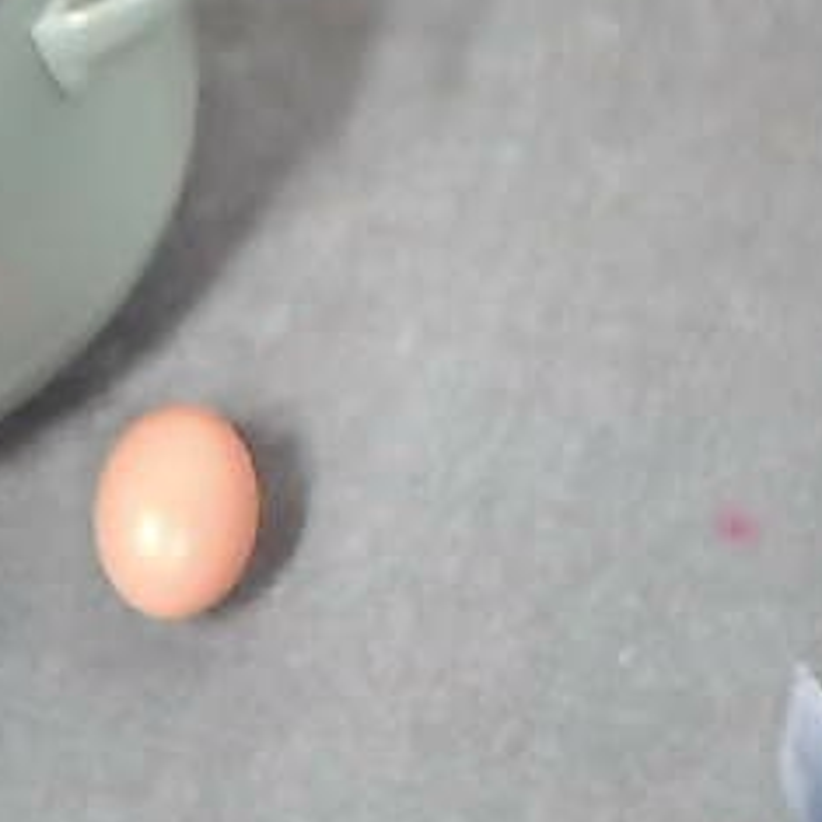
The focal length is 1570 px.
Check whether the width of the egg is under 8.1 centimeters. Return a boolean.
True

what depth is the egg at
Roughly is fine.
~40 centimeters

